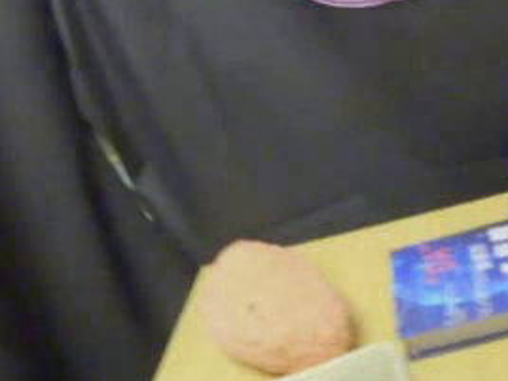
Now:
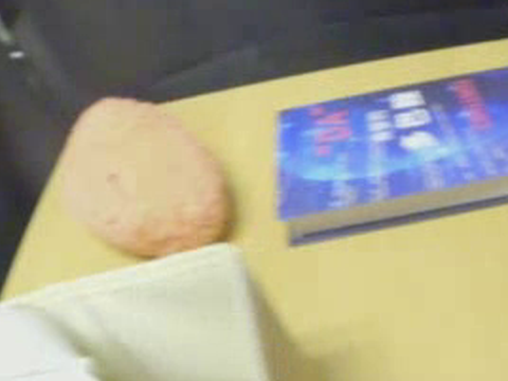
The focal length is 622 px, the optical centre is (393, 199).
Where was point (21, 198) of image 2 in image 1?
[152, 330]
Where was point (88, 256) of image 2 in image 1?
[230, 377]
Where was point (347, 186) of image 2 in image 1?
[457, 308]
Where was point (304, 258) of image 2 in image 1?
[425, 370]
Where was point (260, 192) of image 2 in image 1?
[380, 318]
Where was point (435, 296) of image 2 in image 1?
out of view
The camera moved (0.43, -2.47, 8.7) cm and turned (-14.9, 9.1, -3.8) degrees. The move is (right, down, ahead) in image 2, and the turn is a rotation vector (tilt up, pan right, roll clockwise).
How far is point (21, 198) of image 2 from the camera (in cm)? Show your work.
In image 1: (152, 330)
Lens distortion: too large to triangulate
Depth by eye ≈ 78.8 cm
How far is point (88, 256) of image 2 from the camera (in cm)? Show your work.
In image 1: (230, 377)
Lens distortion: too large to triangulate
Depth by eye ≈ 54.6 cm
